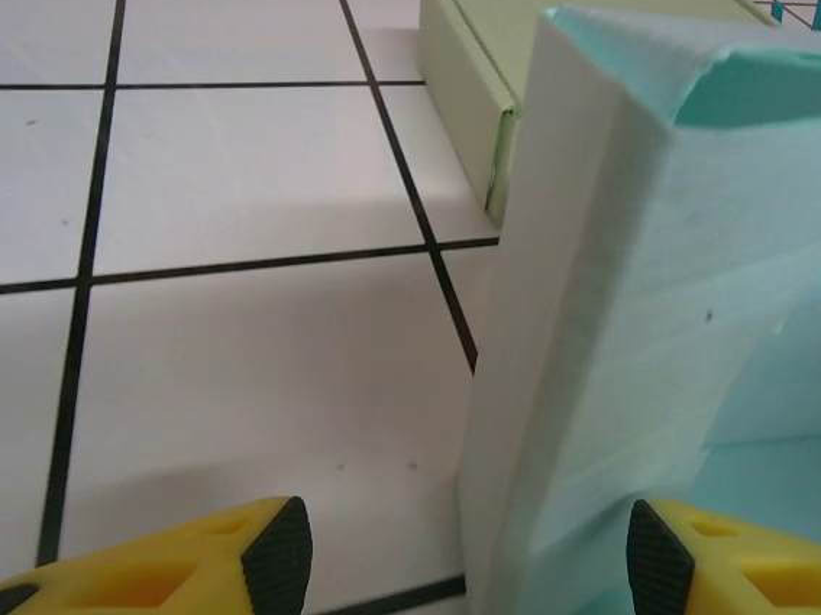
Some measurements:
The lateral and vertical move bringing the gripper in line with the sage-green flat cardboard box at x=478, y=54 is 4 mm to the right and 66 mm up.
The forward offset of the sage-green flat cardboard box at x=478, y=54 from the gripper's fingertips along the tool axis is 141 mm.
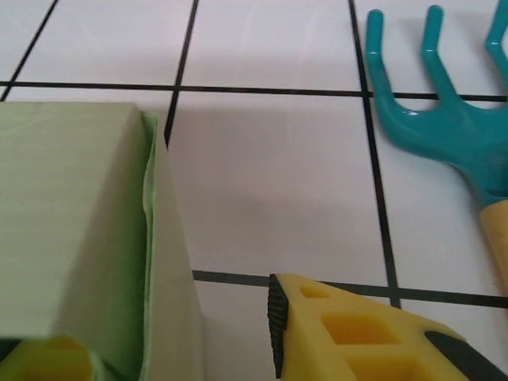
The lateral and vertical move bringing the gripper in line with the teal rake at x=439, y=117 is 104 mm to the right and 12 mm up.
The forward offset of the teal rake at x=439, y=117 from the gripper's fingertips along the tool axis is 96 mm.
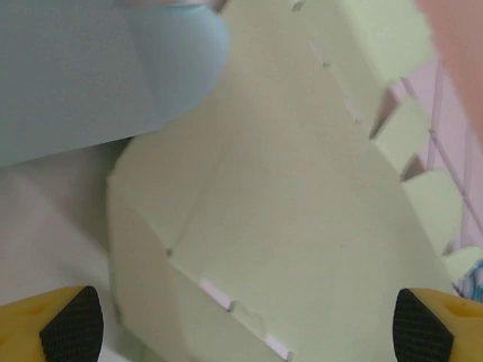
The lateral and vertical move bringing the gripper in line with the pale blue sheet at x=5, y=19 is 64 mm to the left and 50 mm up.
The forward offset of the pale blue sheet at x=5, y=19 from the gripper's fingertips along the tool axis is 50 mm.
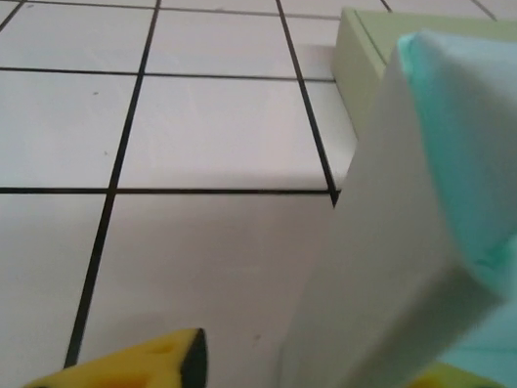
The lateral and vertical move bringing the gripper in line with the pale green flat box at x=361, y=54 is 52 mm to the right and 54 mm up.
The forward offset of the pale green flat box at x=361, y=54 from the gripper's fingertips along the tool axis is 146 mm.
